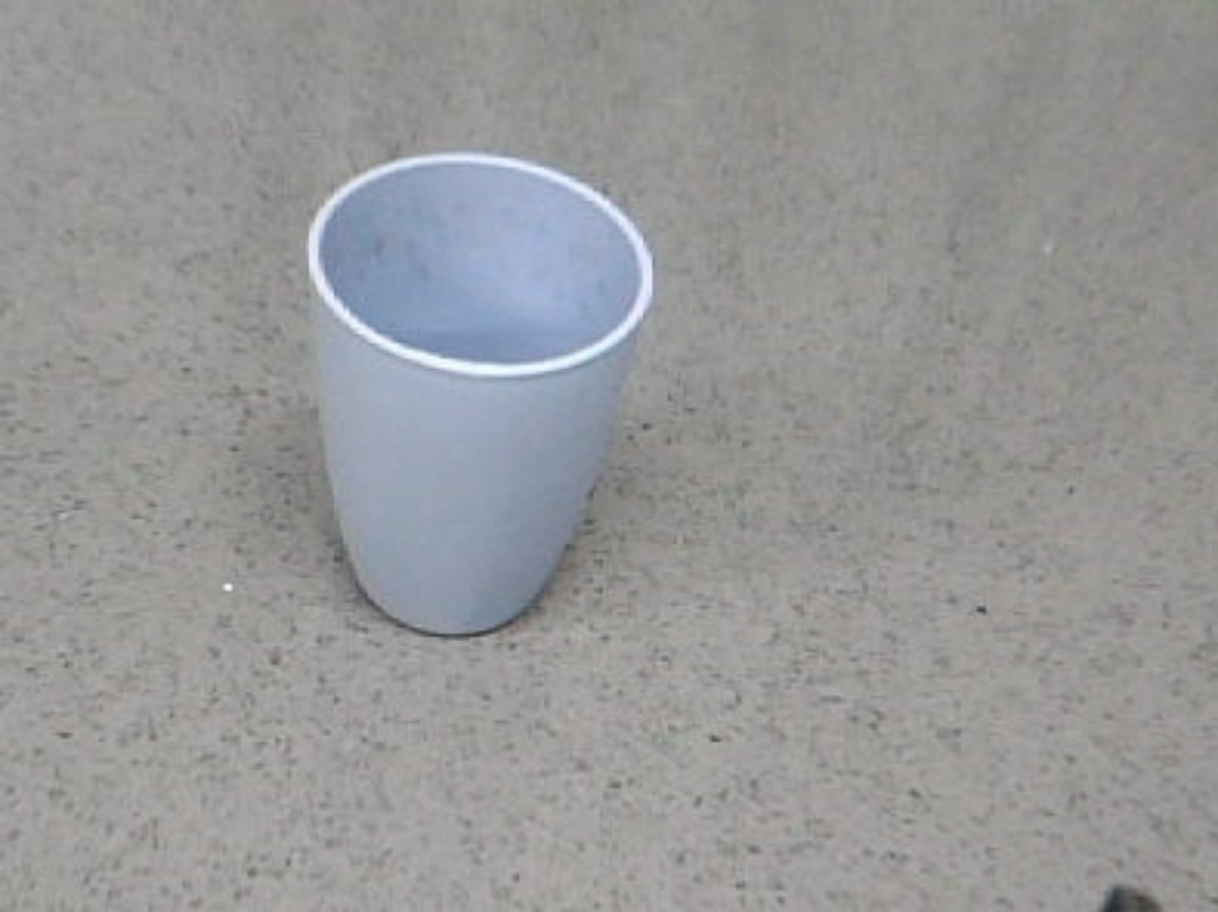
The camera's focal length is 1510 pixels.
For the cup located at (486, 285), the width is 7 cm.
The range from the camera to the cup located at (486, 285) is 39 cm.
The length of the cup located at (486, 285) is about 12 cm.
